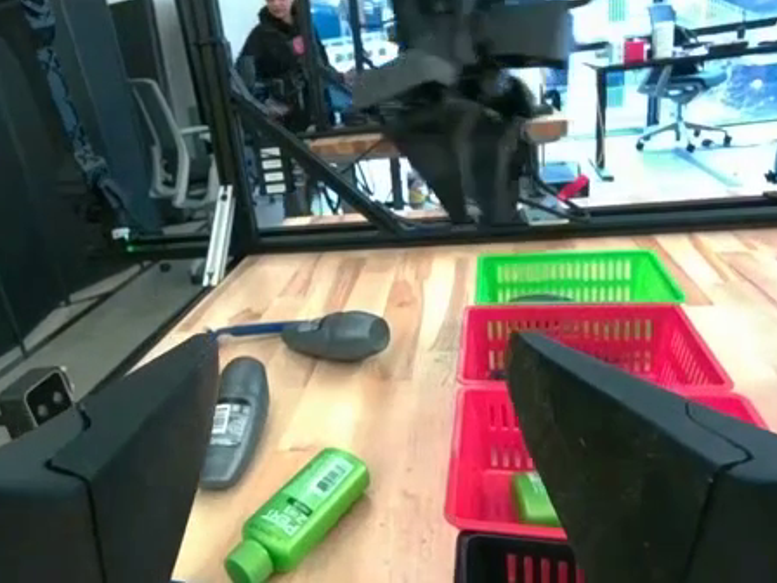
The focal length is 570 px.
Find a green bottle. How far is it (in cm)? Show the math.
Pixel: (287, 528)
Edges: (272, 496), (318, 542)
Size in the image = sqrt((318 - 272)^2 + (542 - 496)^2) = 65 px
Physical size ≈ 3.6 cm
Distance = focal length * physical size / size in the image = 570 * 3.6 / 65 = 31.6 cm
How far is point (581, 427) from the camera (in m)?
0.091
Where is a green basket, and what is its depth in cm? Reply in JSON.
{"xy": [580, 276], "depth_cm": 52.5}
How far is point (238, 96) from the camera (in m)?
0.764
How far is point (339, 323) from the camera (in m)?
0.500
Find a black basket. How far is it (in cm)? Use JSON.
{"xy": [495, 557], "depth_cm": 24.3}
